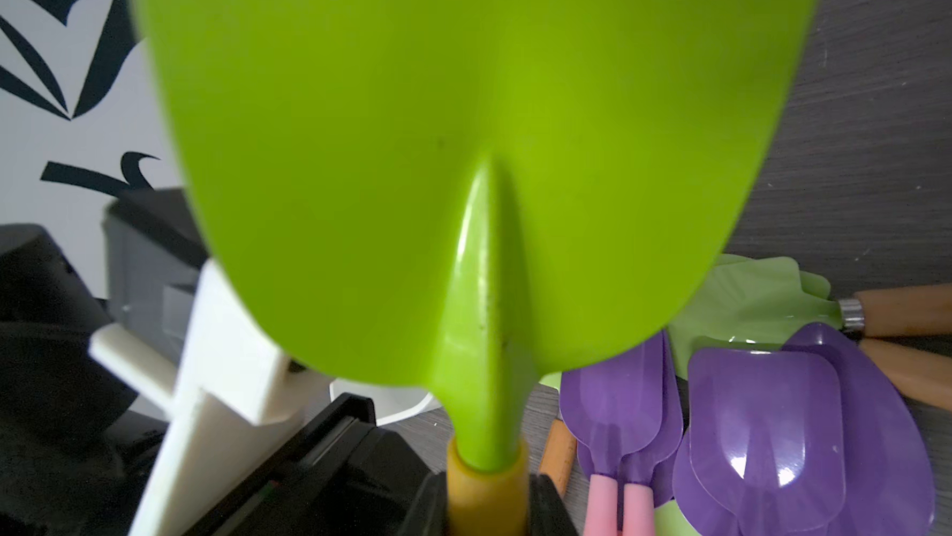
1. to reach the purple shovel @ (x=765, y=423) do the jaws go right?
Yep.
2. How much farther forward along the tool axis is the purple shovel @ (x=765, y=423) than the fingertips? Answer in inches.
3.3 inches.
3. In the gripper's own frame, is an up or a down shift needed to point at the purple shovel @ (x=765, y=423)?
Down.
